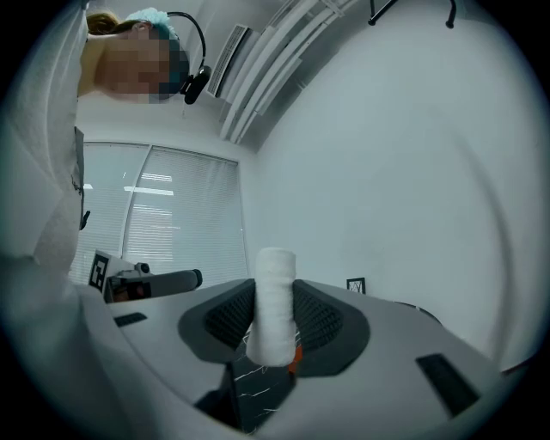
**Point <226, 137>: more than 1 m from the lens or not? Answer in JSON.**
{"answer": true}

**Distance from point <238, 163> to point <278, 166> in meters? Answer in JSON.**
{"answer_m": 0.58}

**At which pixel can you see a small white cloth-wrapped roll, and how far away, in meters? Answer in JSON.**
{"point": [273, 299], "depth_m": 0.09}

